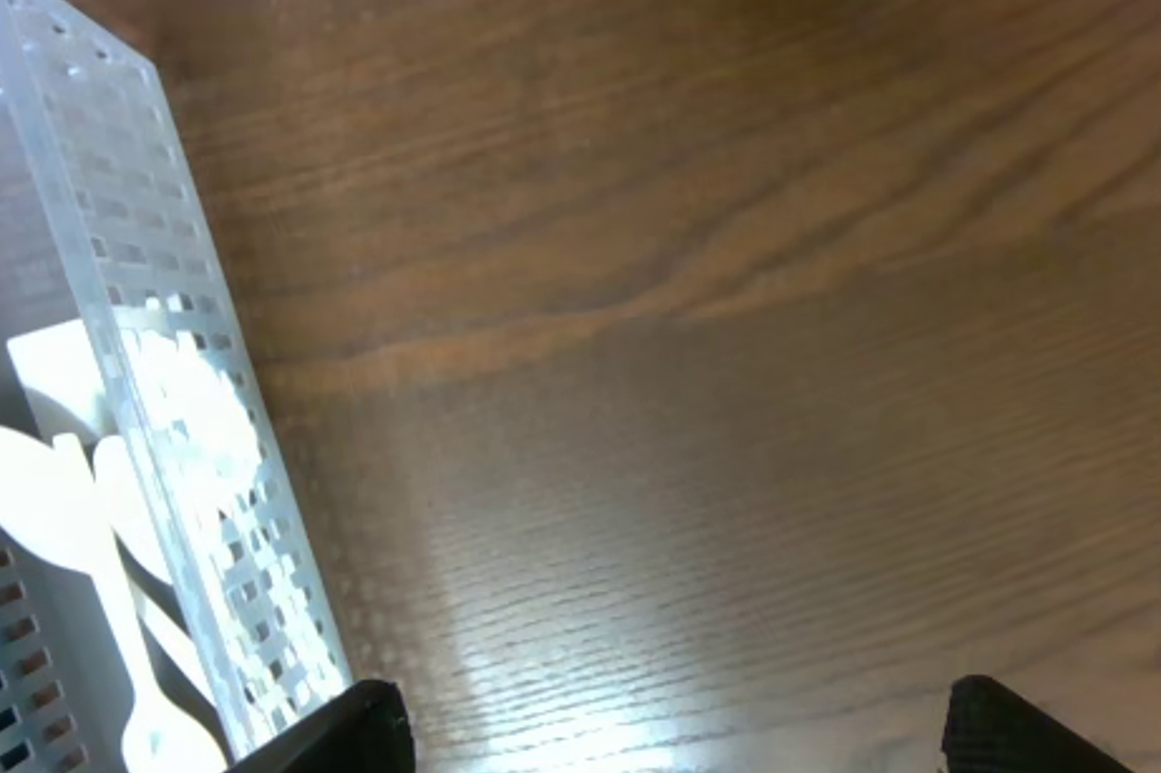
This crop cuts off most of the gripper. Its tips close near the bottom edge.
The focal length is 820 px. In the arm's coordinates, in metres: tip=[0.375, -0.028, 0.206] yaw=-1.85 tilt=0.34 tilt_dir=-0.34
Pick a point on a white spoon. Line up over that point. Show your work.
White spoon: at (28, 482)
Spot straight below the gripper: (652, 482)
Offset right in the image ≈ -0.224 m
Offset up in the image ≈ 0.001 m
Image right, in the arm's axes = (cos(yaw), sin(yaw)) = (cos(-1.85), sin(-1.85)) = (-0.276, -0.961)
Image up, in the arm's axes = (-sin(yaw), cos(yaw)) = (0.961, -0.276)
Move = offset right × image right + offset up × image up = -0.224 × (-0.276, -0.961) + 0.001 × (0.961, -0.276) = (0.063, 0.215) m
Target = tip + move = (0.375, -0.028) + (0.063, 0.215) = (0.438, 0.187) m
Distance to move = √(0.063² + 0.215²) = 0.224 m
Lined up before moving (within 0.02 m)? 0.224 ≥ 0.02, so no
